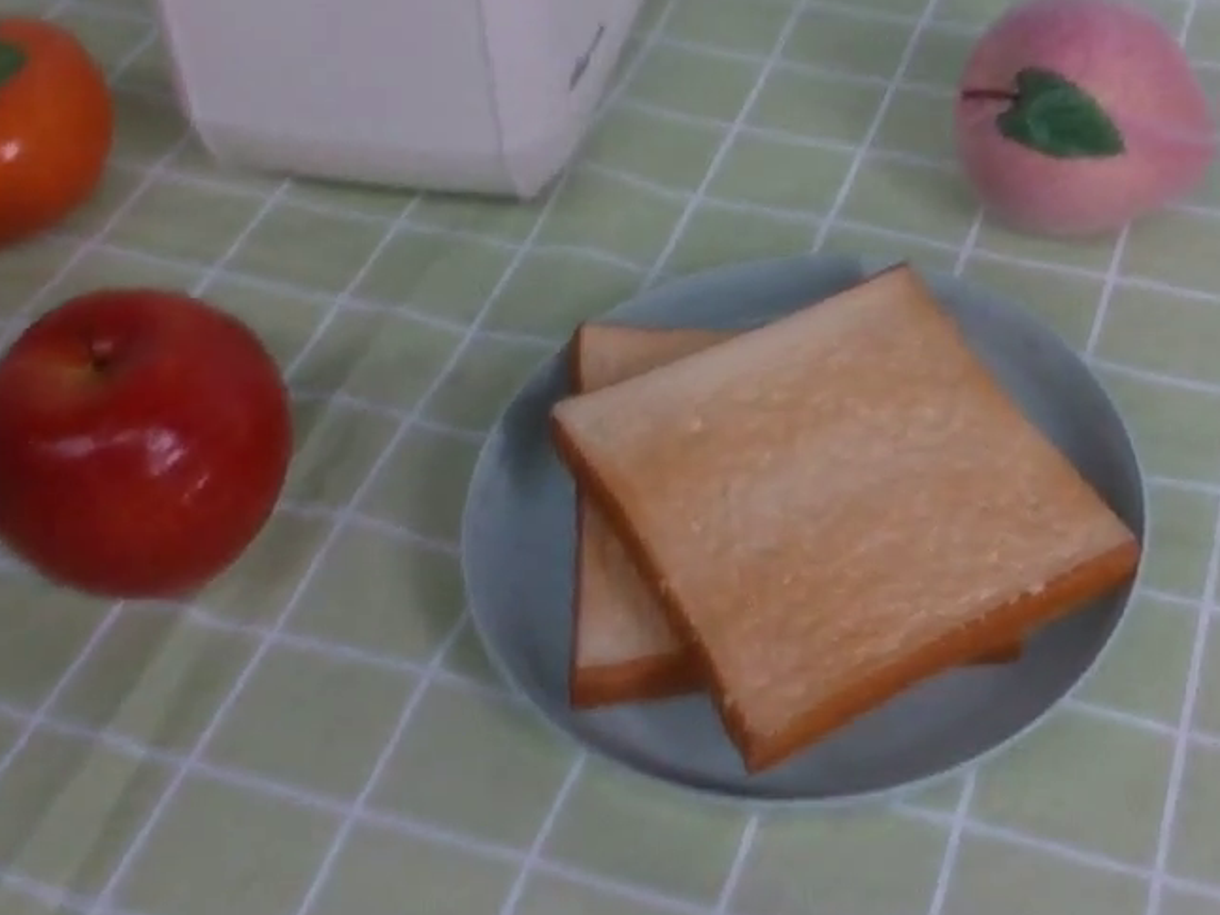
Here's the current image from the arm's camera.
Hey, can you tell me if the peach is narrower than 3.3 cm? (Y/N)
N.
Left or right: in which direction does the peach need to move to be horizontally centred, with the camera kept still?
Left.
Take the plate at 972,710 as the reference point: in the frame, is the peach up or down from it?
Up.
